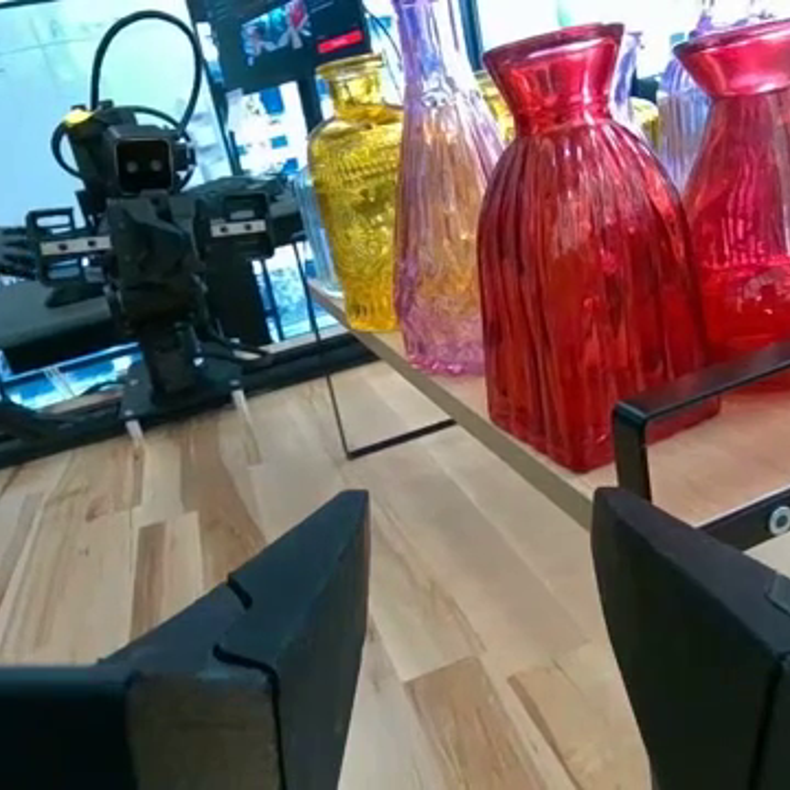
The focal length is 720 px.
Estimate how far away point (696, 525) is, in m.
0.161
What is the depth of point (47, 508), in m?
0.593
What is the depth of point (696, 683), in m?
0.074
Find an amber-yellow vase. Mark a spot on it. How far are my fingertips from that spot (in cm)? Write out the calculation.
Where the fingertips would meet: pixel (487, 518), depth ~ 10.9 cm
Amber-yellow vase: pixel (352, 150), depth ~ 34.4 cm
Forward = object depth - fingertip depth = 34.4 - 10.9 = 23.5 cm
Right of the fingertips ~ -4.2 cm
Down from the fingertips ~ -13.8 cm
Total distance = sqrt(forward**2 + right**2 + down**2) = sqrt(23.5**2 + (-4.2)**2 + (-13.8)**2) = 27.6 cm
